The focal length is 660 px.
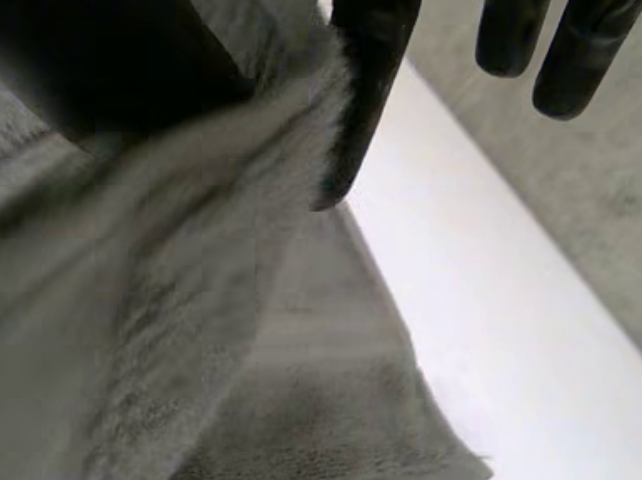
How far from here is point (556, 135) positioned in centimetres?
64.6

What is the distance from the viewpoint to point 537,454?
0.434 m

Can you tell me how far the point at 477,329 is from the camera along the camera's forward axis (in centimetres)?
48.4

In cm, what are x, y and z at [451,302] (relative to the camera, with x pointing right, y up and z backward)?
(9.6, -4.6, -48.7)

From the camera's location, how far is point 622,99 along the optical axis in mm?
603

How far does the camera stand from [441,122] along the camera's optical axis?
2.272 ft

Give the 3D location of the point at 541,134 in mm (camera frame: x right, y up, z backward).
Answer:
(217, 104, -657)

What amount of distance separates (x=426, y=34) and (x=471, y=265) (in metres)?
0.337

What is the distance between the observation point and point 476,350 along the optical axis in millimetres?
468

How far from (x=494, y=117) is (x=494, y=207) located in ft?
0.401

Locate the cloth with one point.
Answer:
(144, 299)

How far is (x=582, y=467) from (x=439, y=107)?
405 mm

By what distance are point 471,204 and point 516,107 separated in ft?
0.466

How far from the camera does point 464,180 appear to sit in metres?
0.626

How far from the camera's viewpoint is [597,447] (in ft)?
1.537
